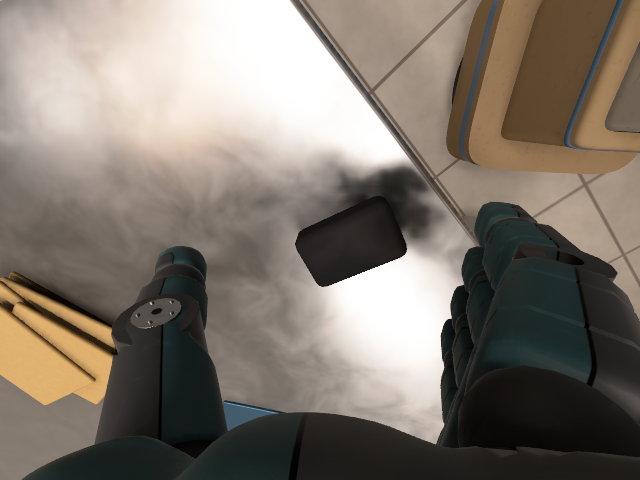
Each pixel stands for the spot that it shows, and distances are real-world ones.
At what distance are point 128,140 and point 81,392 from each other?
0.29 m

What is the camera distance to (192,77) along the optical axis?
186mm

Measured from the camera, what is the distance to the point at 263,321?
27.4 cm

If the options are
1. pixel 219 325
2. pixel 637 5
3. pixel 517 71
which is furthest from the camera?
pixel 517 71

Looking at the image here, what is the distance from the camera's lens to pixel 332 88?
7.22 inches

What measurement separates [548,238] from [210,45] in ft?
0.72

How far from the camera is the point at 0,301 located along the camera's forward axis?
256 mm

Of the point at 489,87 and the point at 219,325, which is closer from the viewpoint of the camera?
the point at 219,325

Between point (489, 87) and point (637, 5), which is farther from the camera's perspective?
point (489, 87)

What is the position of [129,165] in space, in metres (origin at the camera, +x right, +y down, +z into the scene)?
(-0.155, -0.061, 0.214)

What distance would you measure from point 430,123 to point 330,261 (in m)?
0.95

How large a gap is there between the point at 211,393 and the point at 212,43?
20.7cm

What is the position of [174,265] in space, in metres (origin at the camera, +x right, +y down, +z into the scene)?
(-0.082, 0.014, 0.147)

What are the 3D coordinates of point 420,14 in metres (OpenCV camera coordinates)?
(0.316, -0.709, 0.826)

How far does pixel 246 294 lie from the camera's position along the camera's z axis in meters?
0.26

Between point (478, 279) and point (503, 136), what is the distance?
85.1 centimetres

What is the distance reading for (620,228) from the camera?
3.504 ft

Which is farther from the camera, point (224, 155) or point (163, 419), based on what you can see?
point (224, 155)

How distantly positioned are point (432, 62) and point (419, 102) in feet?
0.40

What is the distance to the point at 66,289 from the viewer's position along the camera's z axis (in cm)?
27.1

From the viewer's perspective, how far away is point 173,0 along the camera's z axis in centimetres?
16.8

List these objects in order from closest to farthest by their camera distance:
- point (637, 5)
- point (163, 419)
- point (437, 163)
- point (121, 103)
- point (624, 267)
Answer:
point (163, 419), point (121, 103), point (637, 5), point (437, 163), point (624, 267)

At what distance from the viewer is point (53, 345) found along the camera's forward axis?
270 mm
